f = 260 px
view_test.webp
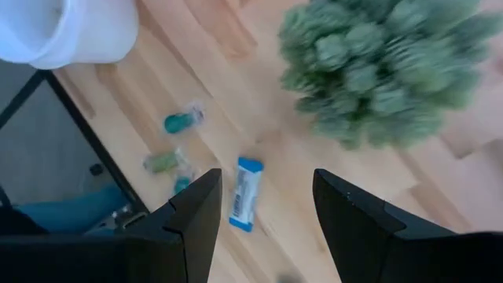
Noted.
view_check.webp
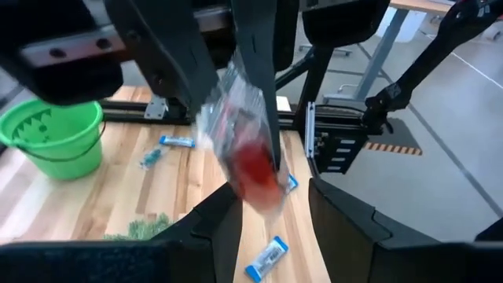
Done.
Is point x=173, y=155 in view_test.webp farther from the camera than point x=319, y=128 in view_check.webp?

No

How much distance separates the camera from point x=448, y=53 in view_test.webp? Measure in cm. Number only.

15.3

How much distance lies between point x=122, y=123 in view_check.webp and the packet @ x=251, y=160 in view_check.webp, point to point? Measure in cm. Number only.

71.0

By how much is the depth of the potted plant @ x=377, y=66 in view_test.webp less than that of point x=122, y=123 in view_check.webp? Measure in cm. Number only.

53.4

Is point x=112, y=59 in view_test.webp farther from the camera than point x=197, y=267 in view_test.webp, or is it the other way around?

point x=112, y=59 in view_test.webp

